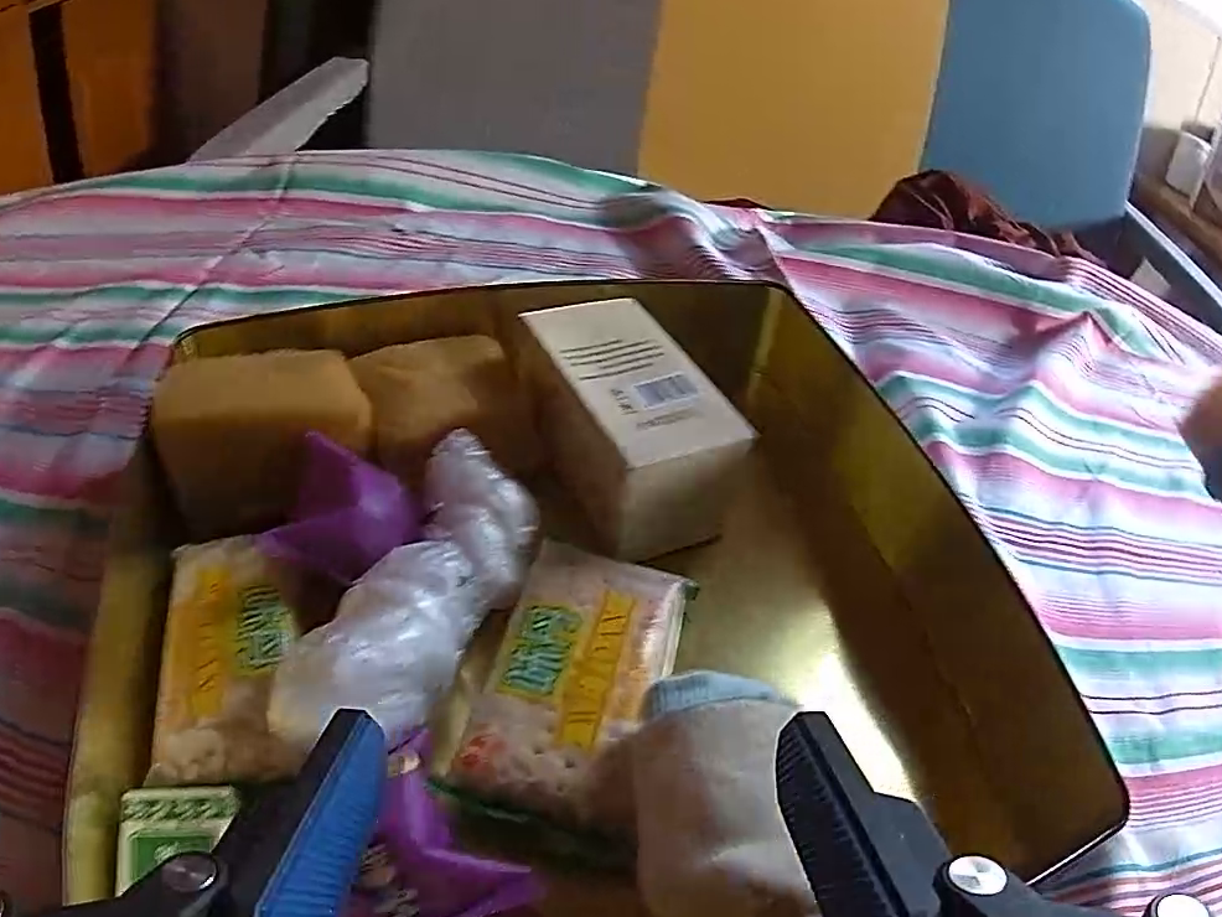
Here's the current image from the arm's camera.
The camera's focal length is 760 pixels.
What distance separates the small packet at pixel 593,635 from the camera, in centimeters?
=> ~22.3 centimeters.
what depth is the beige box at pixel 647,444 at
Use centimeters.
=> ~24.7 centimeters.
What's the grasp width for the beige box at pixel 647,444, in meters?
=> ~0.066 meters.
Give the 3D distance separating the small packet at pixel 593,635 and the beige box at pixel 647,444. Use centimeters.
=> ~6.6 centimeters.
